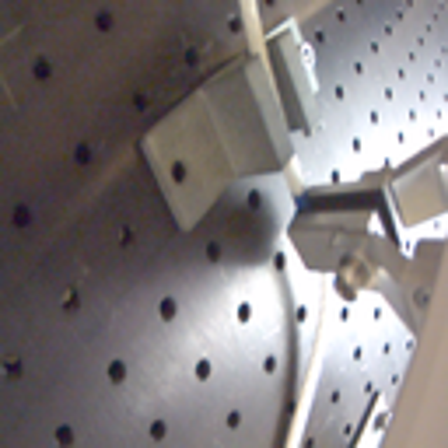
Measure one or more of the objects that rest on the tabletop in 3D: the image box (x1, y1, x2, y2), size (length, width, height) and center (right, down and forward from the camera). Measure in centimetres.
gray metal bracket: [144, 56, 294, 231], [3.4, 2.9, 2.9], [-0.2, -1.9, 12.0] cm

